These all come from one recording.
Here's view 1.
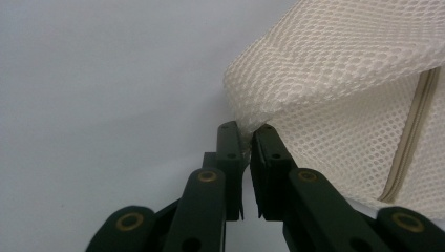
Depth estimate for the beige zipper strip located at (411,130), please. 17.2 cm
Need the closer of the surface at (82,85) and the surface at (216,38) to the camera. the surface at (82,85)
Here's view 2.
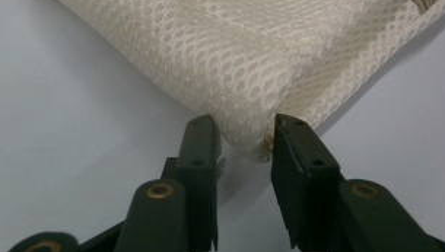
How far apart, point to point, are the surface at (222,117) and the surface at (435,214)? 9.8 cm
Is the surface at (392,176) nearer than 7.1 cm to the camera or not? no
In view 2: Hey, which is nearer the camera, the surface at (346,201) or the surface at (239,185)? the surface at (346,201)
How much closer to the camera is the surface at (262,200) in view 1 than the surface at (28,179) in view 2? 4.5 cm
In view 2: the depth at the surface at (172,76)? 11.0 cm
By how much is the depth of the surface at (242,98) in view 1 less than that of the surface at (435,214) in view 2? 2.1 cm
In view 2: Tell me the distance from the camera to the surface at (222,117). 10.2 cm
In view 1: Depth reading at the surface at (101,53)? 14.0 cm
